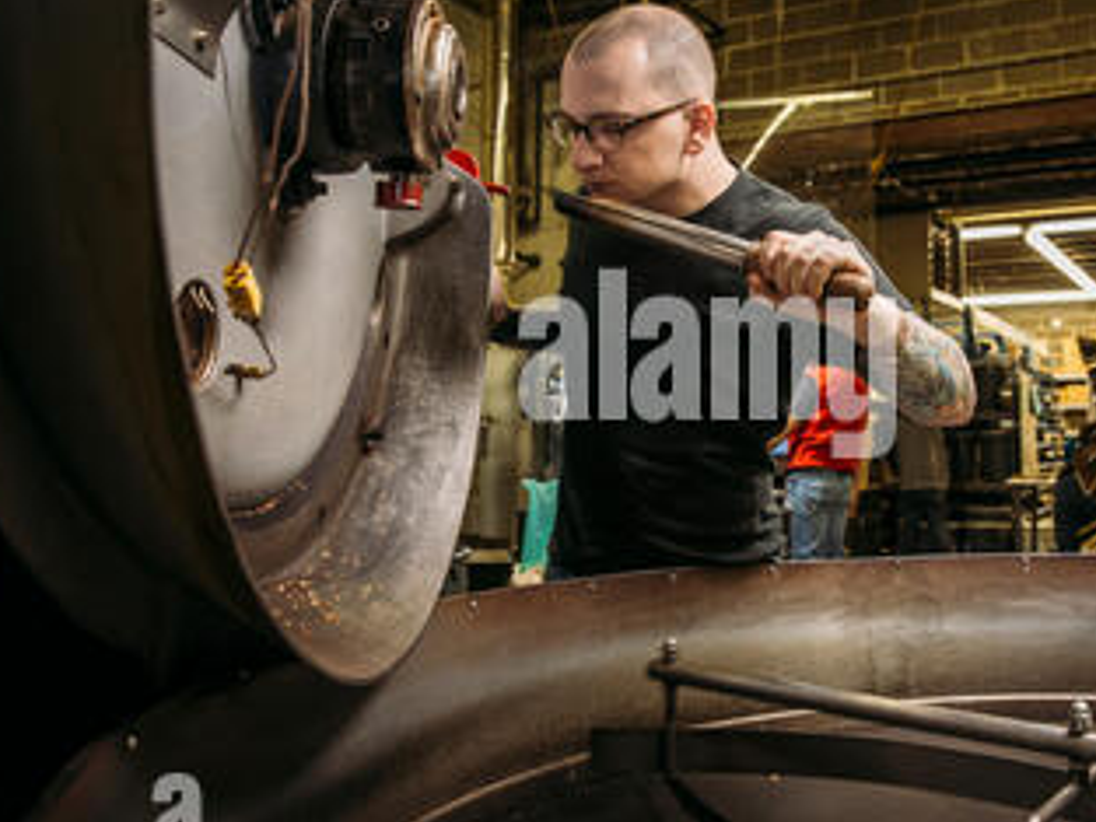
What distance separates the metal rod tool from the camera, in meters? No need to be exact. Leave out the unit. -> 1.8
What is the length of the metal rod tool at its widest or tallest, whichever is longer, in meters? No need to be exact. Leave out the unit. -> 0.5
